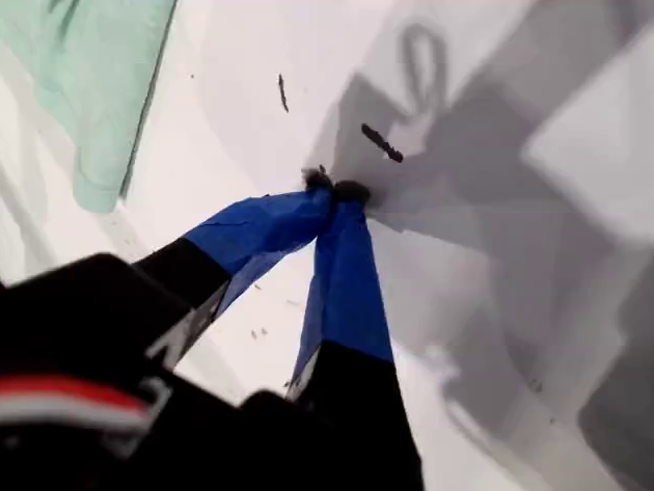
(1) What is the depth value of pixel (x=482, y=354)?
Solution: 15.4 centimetres
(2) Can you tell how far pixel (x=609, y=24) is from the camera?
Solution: 10.5 centimetres
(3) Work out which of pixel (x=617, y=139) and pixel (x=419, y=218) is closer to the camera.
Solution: pixel (x=617, y=139)
